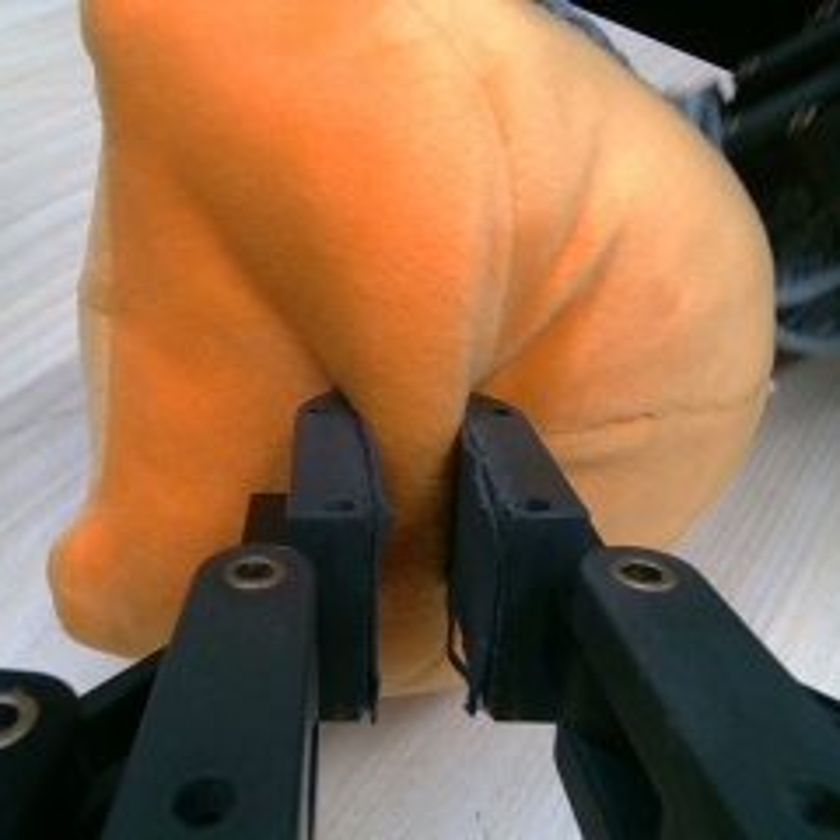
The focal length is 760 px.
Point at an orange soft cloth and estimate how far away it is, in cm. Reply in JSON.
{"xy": [418, 218], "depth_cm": 10.5}
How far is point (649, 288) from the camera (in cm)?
12.1
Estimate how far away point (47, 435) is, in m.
0.19
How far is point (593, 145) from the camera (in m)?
0.12
